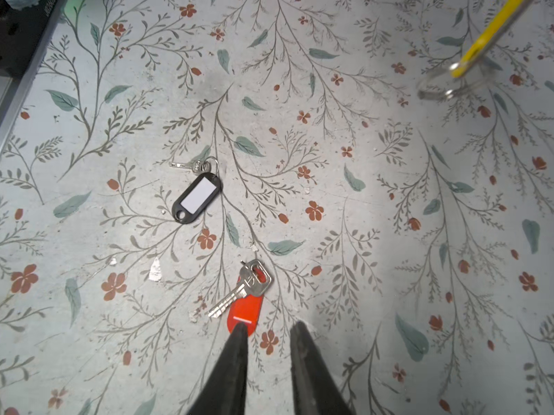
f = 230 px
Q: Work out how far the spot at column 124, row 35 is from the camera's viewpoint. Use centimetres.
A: About 23.8 centimetres.
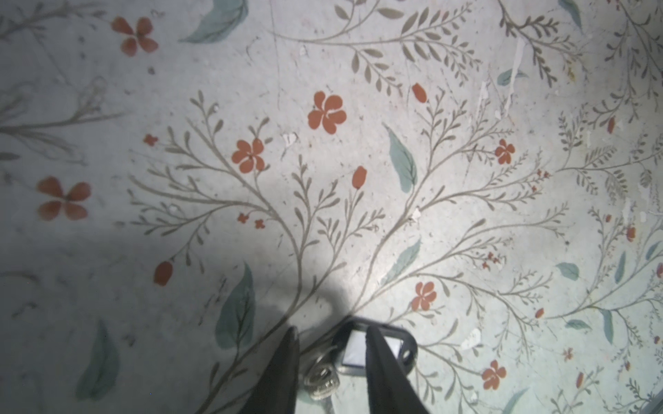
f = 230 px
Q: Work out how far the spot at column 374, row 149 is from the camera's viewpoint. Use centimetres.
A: About 10.6 centimetres.
